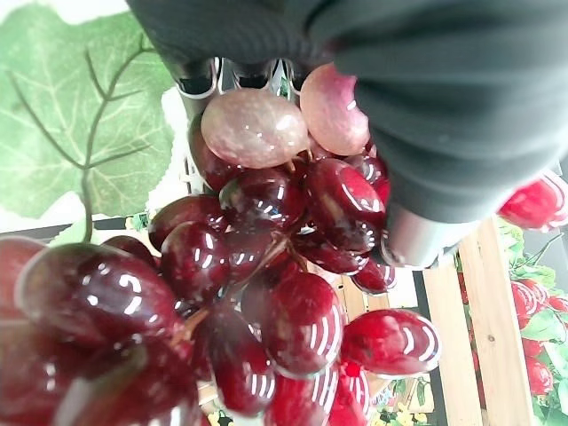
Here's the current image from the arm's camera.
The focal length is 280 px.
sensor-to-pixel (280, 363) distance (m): 0.07
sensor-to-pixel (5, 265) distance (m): 0.07
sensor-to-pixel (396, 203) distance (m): 0.07
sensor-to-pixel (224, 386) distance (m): 0.08
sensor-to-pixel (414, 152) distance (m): 0.05
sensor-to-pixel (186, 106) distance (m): 0.09
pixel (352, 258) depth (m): 0.10
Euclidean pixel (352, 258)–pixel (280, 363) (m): 0.04
